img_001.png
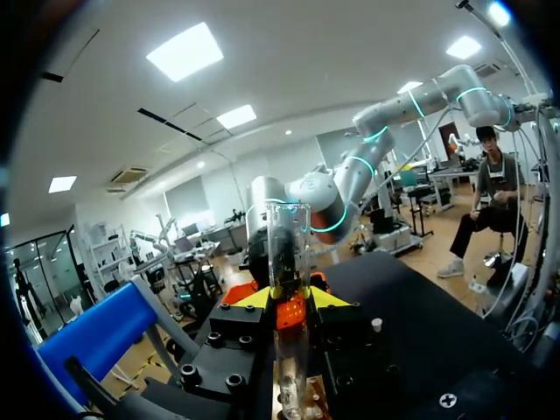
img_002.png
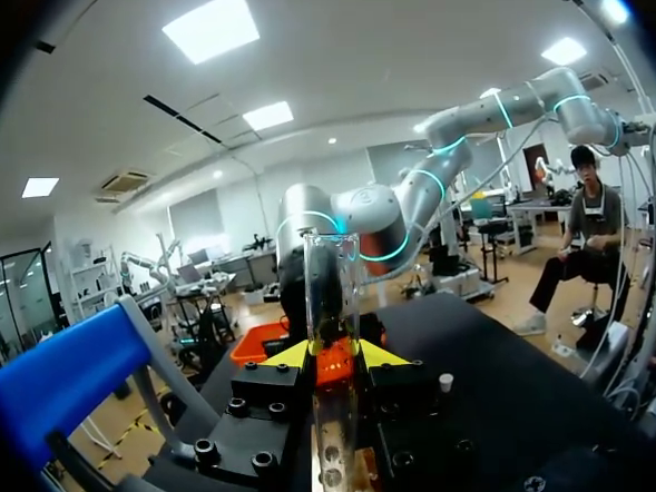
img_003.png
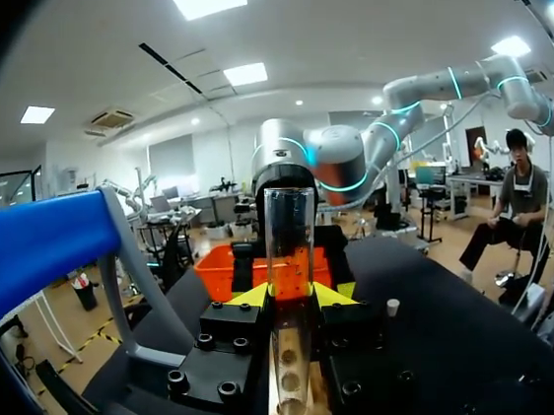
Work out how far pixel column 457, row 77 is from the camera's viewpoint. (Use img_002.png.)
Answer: 7.3 ft
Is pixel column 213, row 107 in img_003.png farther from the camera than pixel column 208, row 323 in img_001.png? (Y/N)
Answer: Y
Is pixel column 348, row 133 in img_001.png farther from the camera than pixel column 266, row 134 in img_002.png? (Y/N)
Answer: N
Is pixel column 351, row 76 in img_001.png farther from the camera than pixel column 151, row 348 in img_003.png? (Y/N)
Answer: Y
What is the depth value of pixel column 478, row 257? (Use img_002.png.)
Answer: 10.3 ft
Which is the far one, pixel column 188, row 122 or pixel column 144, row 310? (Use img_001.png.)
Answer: pixel column 188, row 122
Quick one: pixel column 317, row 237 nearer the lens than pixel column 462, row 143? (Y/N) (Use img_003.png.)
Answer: Y
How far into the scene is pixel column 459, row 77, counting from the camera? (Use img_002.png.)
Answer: 7.3 ft
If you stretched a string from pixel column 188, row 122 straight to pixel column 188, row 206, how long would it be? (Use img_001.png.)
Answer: 12.2 ft
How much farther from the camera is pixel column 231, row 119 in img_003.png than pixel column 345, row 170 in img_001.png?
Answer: 13.9 ft
